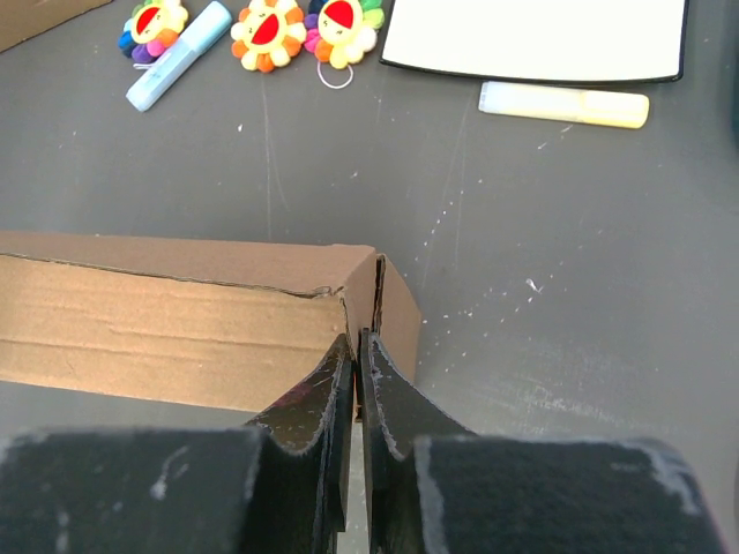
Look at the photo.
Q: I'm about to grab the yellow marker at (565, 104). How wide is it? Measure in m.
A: 0.02 m
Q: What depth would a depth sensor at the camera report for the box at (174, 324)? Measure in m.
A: 0.17 m
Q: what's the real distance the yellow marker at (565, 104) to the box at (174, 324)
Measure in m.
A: 0.30 m
